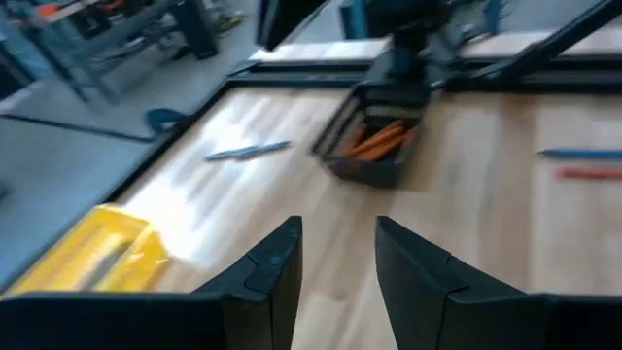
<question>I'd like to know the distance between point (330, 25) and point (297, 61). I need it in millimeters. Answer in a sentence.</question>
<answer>The direct distance between point (330, 25) and point (297, 61) works out to 2710 millimeters.</answer>
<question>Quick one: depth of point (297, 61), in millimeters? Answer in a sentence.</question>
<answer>Along the camera's viewing axis, point (297, 61) is 635 millimeters out.</answer>
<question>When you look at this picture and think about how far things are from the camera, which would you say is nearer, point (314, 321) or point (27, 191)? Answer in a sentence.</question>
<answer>Comparing point (314, 321) and point (27, 191), the smaller distance from the camera belongs to point (314, 321).</answer>
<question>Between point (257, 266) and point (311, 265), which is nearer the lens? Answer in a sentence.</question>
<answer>Of point (311, 265) and point (257, 266), the one in front from the camera's view is point (257, 266).</answer>
